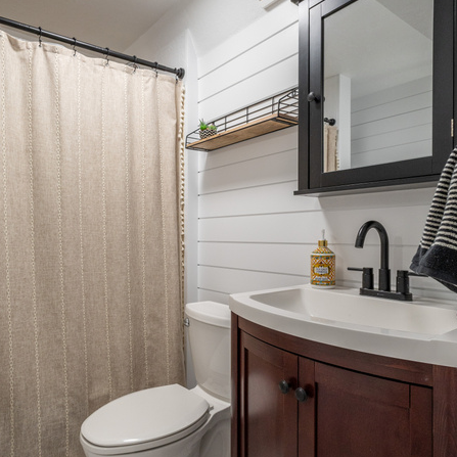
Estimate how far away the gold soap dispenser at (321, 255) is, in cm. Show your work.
Endpoints: (323, 230), (322, 287)
Real size: about 20.3 cm
Size in pixels = sqrt((323 - 322)^2 + (287 - 230)^2) = 57 px
Focal length: about 360 px
Distance = focal length * real size / size in pixels = 360 * 20.3 / 57 = 128.2 cm
